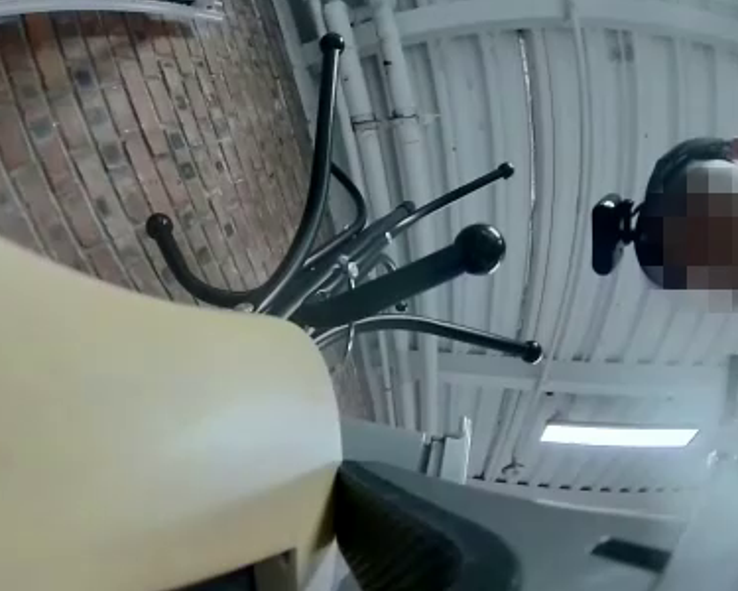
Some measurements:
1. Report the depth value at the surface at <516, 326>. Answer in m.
1.958
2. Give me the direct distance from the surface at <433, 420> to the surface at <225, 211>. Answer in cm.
191.4
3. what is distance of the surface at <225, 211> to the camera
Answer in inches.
30.2
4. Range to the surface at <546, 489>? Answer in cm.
283.3
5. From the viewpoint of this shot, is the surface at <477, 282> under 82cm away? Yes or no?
No.
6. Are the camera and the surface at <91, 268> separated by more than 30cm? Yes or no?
Yes.
